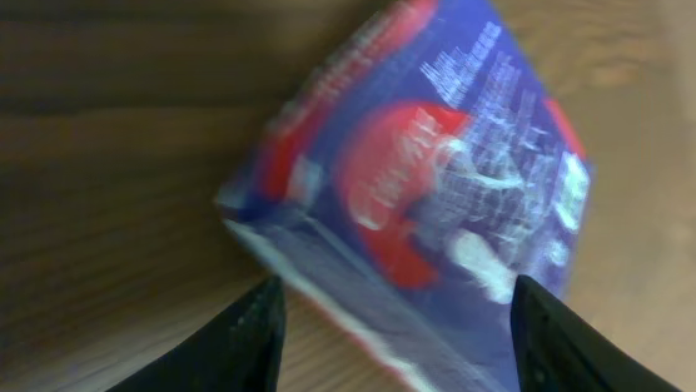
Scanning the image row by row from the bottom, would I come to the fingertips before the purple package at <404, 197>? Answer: Yes.
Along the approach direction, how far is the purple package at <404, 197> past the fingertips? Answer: 2.5cm.
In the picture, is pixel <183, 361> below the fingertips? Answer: Yes.
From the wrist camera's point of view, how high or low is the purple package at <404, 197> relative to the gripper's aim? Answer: 1.7cm up.
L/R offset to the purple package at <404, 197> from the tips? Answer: 0.3cm to the right.
